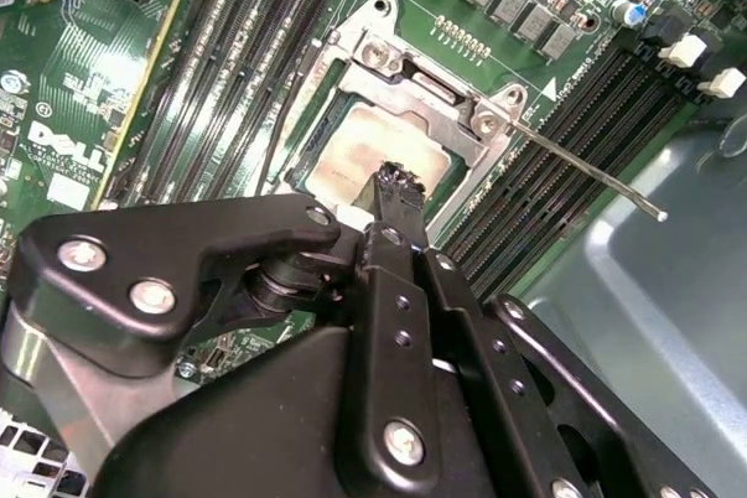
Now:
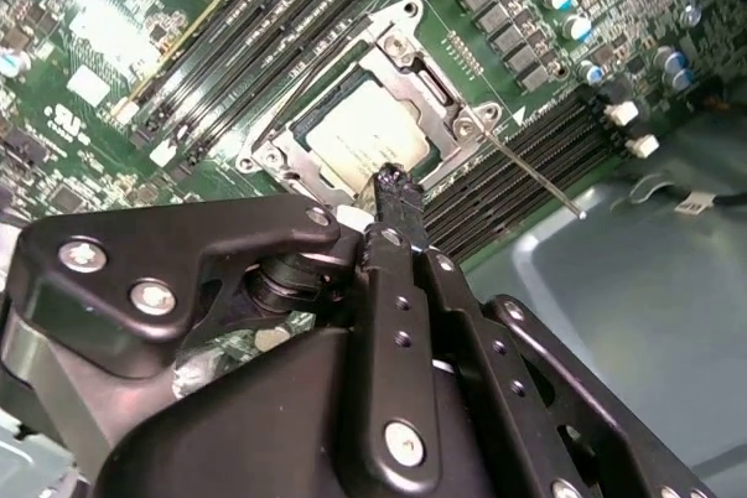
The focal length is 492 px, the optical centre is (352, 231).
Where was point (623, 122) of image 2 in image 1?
[688, 62]
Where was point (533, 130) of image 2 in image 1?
[572, 102]
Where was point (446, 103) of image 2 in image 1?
[456, 102]
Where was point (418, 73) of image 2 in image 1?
[412, 78]
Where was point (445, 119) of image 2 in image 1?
[460, 120]
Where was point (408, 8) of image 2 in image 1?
[378, 6]
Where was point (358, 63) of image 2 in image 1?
[339, 87]
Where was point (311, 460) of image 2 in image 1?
on the gripper
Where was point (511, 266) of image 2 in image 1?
[586, 265]
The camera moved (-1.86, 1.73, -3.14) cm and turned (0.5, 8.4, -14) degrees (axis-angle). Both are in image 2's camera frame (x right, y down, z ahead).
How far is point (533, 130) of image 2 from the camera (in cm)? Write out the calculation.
Match in image 1: (572, 102)
Lens distortion: small
With the camera's turn undone = (572, 102) rotated by (-0.5, -8.4, 14) degrees = (513, 159)
Shift in y = 159 − 130 = 29 px
Pixels from centre = 159 − 231 = -72 px
Depth = (focal length × move down − pixels from centre × move ahead) ÷ shift = (492 × 1.73 − (-72) × (-3.14)) ÷ 29 = (851.16 − 226.08) ÷ 29 = 625.08 ÷ 29 = 21.6 cm
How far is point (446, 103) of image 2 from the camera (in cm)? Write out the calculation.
Match in image 1: (456, 102)
Lens distortion: small
With the camera's turn undone = (456, 102) rotated by (-0.5, -8.4, 14) degrees = (410, 129)
Shift in x = 410 − 446 = -36 px
Pixels from centre = 410 − 352 = 58 px
Depth = (focal length × move right − pixels from centre × move ahead) ÷ shift = (492 × (-1.86) − 58 × (-3.14)) ÷ (-36) = (-915.12 − (-182.12)) ÷ (-36) = -733 ÷ (-36) = 20.4 cm
